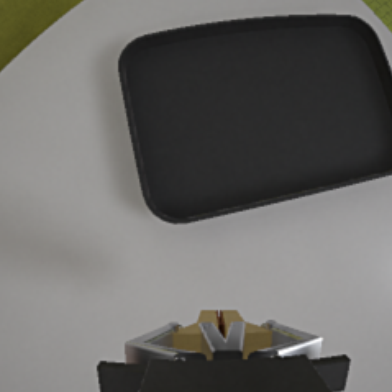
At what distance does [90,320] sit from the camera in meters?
0.210

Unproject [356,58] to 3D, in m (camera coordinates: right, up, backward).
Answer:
(0.139, 0.119, -0.219)

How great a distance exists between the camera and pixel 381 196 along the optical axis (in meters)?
0.220

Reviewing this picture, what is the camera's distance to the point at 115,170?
213mm

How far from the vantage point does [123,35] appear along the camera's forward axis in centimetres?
21.6

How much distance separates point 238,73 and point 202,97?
0.034m

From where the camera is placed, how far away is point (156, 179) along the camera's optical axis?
211 millimetres

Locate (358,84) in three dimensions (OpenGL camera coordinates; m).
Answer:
(0.136, 0.094, -0.218)

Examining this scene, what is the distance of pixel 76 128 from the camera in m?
0.213

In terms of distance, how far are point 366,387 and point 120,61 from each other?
1.147ft

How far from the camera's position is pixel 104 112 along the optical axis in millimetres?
214

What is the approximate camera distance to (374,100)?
0.717 feet

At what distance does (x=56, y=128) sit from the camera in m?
0.213

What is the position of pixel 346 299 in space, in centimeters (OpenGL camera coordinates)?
(12.3, -8.3, -21.7)
